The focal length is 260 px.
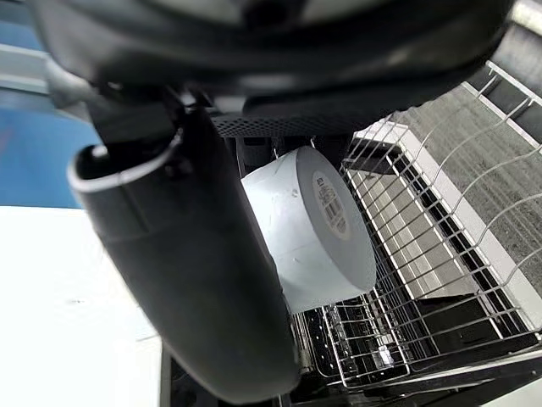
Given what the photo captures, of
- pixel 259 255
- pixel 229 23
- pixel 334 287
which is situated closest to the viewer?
pixel 229 23

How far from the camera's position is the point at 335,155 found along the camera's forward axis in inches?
4.82

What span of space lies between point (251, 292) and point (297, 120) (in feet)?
0.157

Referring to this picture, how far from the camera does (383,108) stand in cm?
6.1

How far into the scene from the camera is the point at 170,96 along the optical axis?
4.7 cm

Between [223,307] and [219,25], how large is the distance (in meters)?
0.054

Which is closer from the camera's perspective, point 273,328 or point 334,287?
point 273,328

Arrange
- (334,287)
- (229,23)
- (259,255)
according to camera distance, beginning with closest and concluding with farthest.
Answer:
(229,23)
(259,255)
(334,287)

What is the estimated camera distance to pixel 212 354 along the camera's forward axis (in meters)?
0.062

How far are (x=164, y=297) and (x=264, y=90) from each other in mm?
47

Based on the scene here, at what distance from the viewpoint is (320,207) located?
0.091m

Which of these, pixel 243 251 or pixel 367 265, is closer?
pixel 243 251

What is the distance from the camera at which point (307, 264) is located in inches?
3.37

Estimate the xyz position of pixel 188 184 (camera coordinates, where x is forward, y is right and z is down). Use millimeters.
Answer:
(47, -16, -4)

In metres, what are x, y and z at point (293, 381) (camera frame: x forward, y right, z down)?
(0.077, 0.006, 0.052)

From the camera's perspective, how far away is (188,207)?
0.048 m

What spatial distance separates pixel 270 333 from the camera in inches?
2.67

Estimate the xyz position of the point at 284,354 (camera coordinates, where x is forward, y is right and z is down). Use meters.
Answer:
(0.073, 0.003, 0.041)

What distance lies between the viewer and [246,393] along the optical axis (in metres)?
0.069

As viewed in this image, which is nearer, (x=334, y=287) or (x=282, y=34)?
(x=282, y=34)
